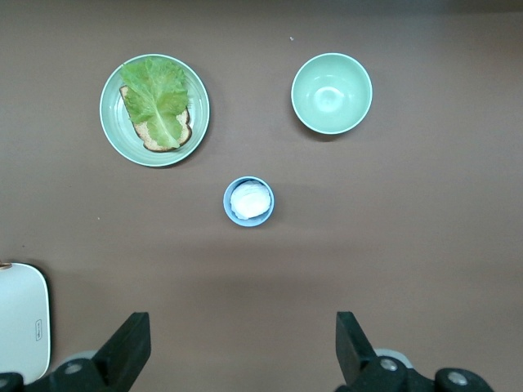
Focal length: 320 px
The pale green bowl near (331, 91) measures 0.133 m across.
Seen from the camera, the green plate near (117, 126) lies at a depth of 0.578 m.
